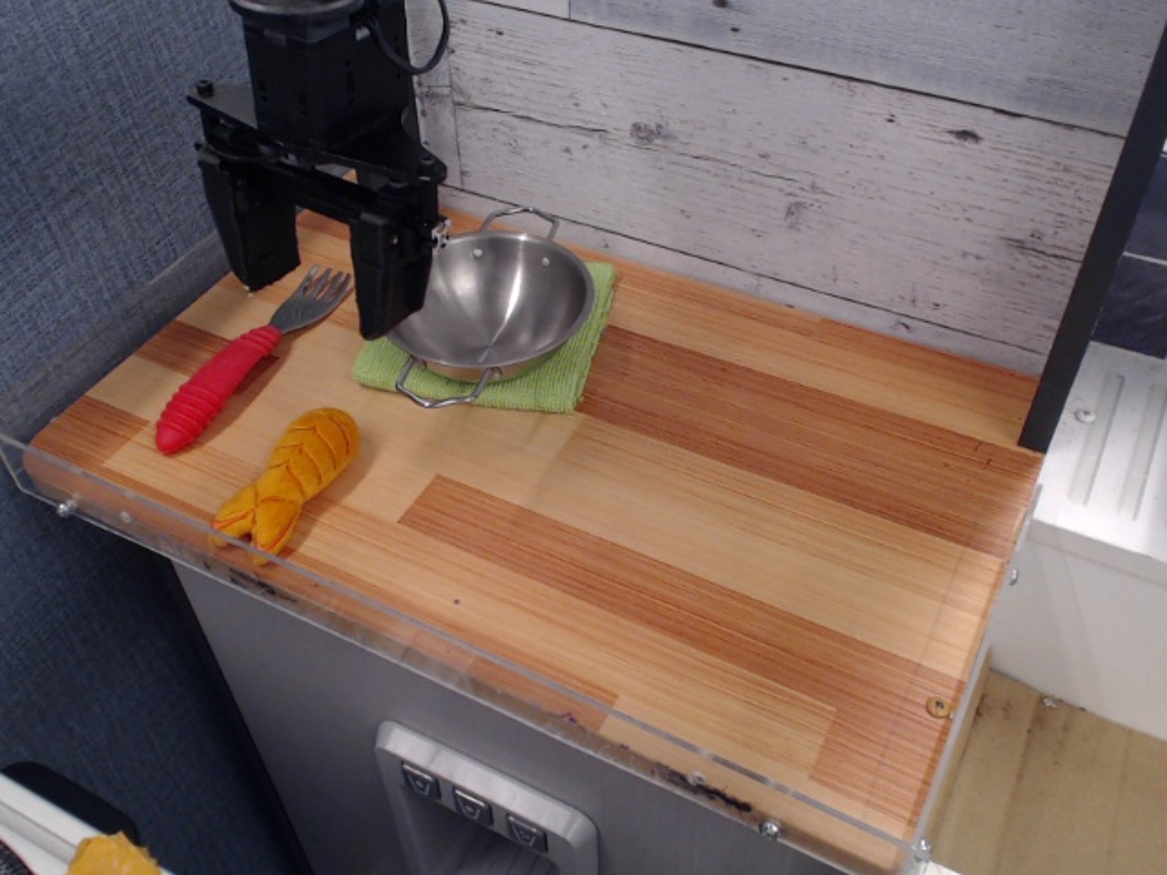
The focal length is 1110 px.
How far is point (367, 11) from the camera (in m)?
0.34
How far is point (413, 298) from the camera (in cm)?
38.6
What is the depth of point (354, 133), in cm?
35.2
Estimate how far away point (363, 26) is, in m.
0.34
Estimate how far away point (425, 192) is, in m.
0.34
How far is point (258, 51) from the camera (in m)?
0.33
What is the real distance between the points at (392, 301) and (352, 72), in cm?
7.2
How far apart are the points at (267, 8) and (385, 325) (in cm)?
10.5
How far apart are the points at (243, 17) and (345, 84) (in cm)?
3.6
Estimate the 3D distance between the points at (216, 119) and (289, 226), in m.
0.04
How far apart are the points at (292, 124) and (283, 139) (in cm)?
0.7
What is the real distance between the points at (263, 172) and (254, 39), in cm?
5.1
